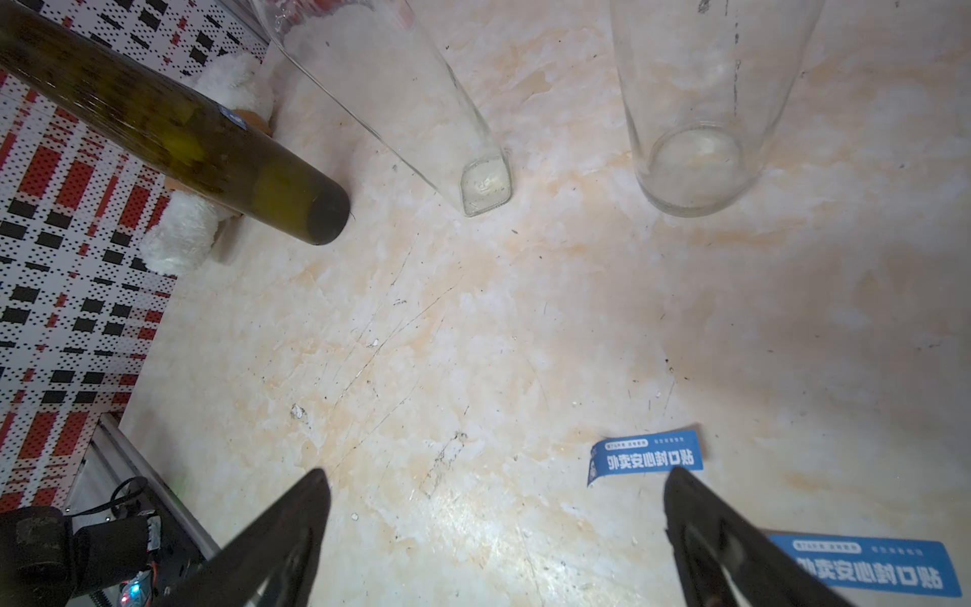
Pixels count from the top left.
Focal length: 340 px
- fingertip-to-small blue sticker at (230, 117) displacement: Left 23.4 centimeters, up 8.8 centimeters, forward 27.4 centimeters
